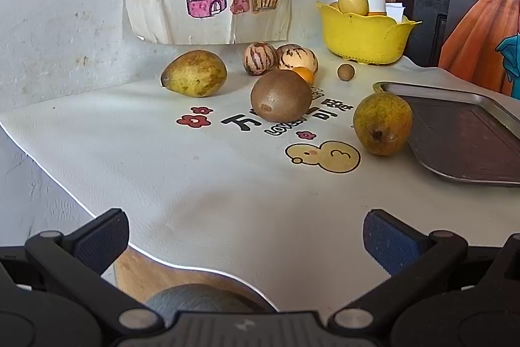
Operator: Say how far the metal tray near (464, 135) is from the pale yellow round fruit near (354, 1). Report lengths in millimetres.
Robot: 333 millimetres
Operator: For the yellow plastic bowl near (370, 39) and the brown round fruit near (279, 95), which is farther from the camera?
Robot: the yellow plastic bowl
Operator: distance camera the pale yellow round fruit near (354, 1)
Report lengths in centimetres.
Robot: 61.0 centimetres
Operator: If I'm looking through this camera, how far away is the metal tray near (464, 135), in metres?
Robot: 0.378 metres
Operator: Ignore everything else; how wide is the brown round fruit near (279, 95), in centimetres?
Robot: 6.1 centimetres
